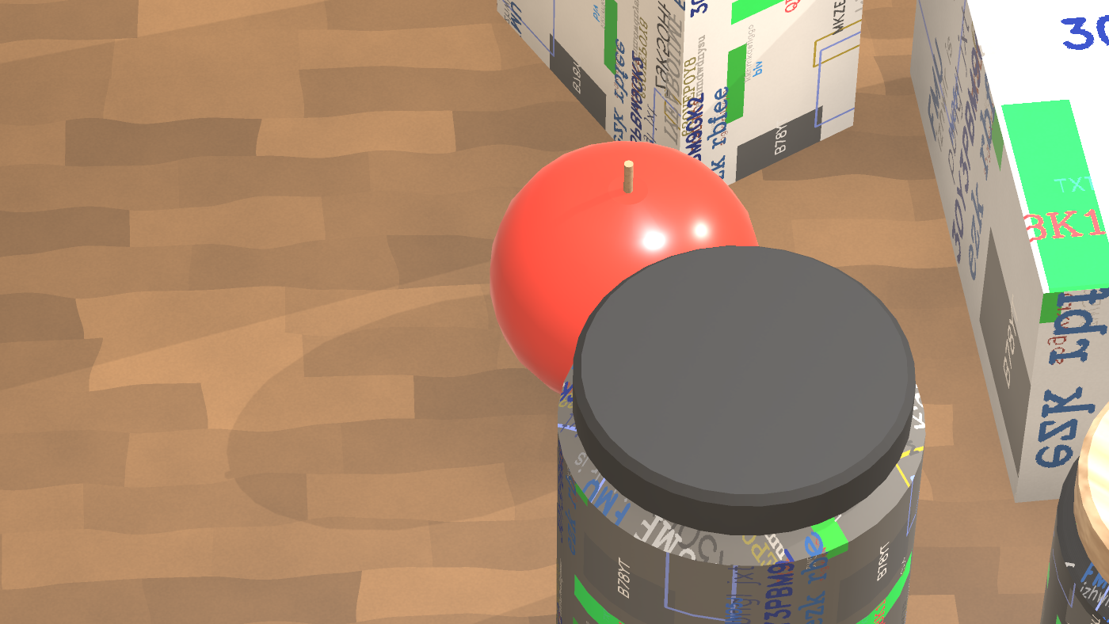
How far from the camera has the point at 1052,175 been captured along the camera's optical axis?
1125mm

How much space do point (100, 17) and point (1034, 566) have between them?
33.6 cm

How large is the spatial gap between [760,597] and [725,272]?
0.268 feet

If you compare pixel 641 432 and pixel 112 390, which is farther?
pixel 112 390

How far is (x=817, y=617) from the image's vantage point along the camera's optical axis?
1.036m

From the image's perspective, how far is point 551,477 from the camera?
1170mm

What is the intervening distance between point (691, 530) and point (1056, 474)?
0.570ft

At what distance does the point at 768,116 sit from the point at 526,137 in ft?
0.242

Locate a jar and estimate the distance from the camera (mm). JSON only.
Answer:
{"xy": [738, 448], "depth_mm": 1012}

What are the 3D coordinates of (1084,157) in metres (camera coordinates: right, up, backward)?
(0.139, 0.040, -1.129)

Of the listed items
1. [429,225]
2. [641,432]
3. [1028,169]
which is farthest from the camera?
[429,225]

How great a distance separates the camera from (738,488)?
39.54 inches

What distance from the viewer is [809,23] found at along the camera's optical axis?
3.973 feet

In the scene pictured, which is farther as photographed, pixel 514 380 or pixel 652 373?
pixel 514 380

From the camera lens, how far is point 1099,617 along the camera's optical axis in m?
0.996

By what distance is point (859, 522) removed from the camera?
102.1 centimetres

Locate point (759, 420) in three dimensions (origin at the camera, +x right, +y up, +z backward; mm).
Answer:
(48, -26, -1018)

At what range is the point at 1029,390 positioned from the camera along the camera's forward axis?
44.43 inches
